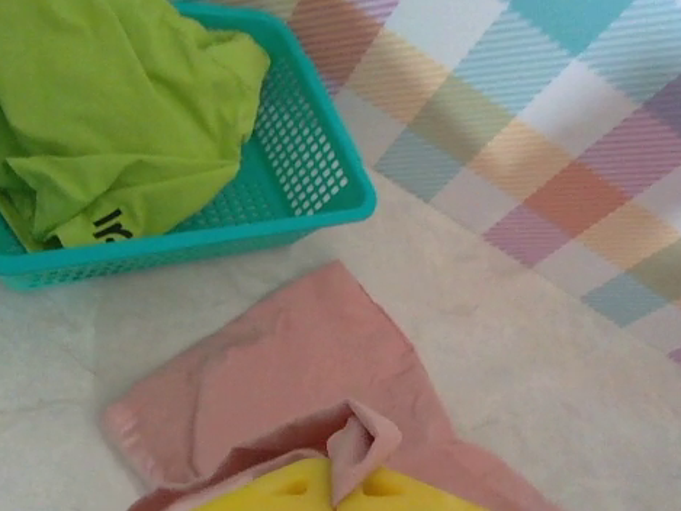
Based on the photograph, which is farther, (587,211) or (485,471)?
(587,211)

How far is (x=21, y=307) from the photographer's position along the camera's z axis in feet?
1.449

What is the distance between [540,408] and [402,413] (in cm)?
20.8

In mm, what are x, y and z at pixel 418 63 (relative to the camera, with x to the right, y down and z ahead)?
(84, -205, 616)

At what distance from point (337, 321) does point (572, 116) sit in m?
0.333

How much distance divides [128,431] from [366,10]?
459mm

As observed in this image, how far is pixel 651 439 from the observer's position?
2.397 ft

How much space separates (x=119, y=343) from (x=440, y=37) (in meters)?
0.428

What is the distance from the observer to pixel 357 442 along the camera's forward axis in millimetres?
85

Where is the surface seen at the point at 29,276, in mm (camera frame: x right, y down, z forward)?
(-229, 16, 414)

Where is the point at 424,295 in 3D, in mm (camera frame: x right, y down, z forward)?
(97, 47, 663)

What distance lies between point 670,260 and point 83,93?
68.7cm

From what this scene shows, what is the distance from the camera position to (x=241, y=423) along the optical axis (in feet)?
1.545

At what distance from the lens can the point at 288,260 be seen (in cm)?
59.3

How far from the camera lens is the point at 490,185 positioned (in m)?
0.706

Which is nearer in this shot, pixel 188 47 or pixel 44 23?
pixel 44 23

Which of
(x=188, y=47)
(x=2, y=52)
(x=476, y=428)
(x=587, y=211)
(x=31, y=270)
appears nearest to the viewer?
(x=31, y=270)

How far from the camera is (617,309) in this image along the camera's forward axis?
2.632 feet

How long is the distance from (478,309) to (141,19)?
0.478 meters

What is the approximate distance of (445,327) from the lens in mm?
654

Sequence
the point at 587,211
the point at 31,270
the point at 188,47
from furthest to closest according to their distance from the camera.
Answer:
the point at 587,211, the point at 188,47, the point at 31,270

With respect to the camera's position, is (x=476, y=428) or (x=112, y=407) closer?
(x=112, y=407)

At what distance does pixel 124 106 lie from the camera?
0.452 meters
